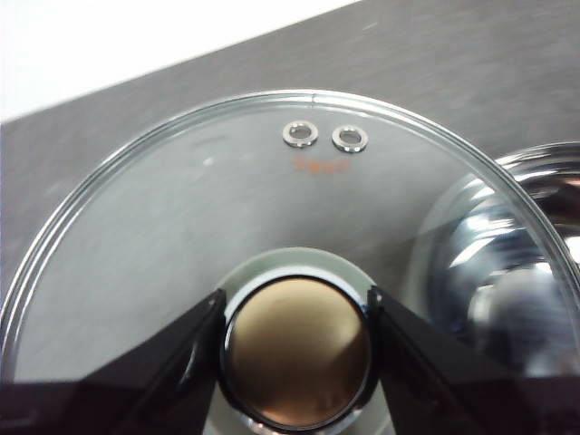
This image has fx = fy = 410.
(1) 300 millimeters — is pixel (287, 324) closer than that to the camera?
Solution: Yep
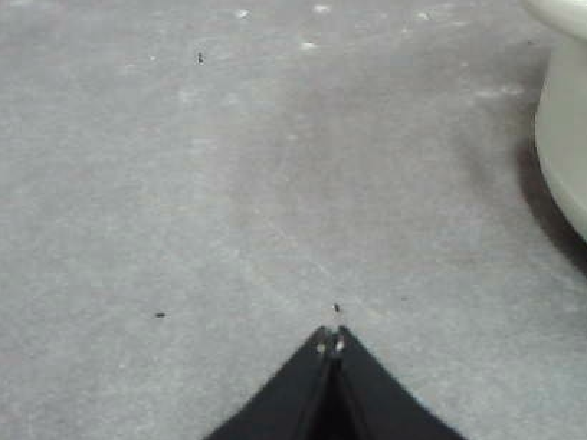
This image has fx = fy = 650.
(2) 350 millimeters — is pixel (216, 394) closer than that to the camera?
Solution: Yep
